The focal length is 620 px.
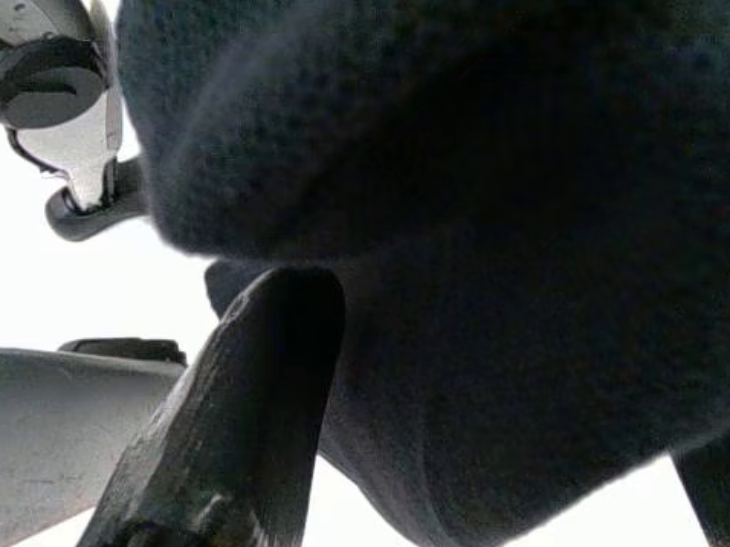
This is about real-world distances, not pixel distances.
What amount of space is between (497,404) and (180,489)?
0.107 ft

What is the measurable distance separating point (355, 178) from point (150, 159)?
0.027 m

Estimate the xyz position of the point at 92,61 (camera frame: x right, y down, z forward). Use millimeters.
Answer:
(-184, -143, 423)

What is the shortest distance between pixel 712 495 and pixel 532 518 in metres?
0.023

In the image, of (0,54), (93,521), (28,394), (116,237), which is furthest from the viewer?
(116,237)

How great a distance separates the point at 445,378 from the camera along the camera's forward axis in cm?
7.3

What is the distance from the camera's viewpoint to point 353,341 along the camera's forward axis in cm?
9.7

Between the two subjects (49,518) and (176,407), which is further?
(49,518)

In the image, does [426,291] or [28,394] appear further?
[28,394]

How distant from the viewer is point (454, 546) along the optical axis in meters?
0.080

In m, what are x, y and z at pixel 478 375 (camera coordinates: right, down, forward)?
(0.012, 0.011, 0.066)

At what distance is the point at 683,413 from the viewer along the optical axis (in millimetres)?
55

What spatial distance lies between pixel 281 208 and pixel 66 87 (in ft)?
1.426

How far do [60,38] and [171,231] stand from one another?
39.9cm

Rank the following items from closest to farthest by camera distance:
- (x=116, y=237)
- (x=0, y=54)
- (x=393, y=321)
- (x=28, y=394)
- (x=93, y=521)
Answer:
1. (x=93, y=521)
2. (x=393, y=321)
3. (x=28, y=394)
4. (x=0, y=54)
5. (x=116, y=237)

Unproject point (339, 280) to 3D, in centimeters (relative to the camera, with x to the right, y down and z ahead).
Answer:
(-0.4, 0.1, 9.5)

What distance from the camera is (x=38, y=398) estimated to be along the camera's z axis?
222 millimetres

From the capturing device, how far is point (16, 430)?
211 mm

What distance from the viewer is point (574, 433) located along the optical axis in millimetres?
58

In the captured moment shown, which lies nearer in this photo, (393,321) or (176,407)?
(176,407)

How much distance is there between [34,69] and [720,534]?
1.461ft

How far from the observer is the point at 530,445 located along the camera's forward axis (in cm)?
6.1

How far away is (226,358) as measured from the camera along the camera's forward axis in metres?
0.068
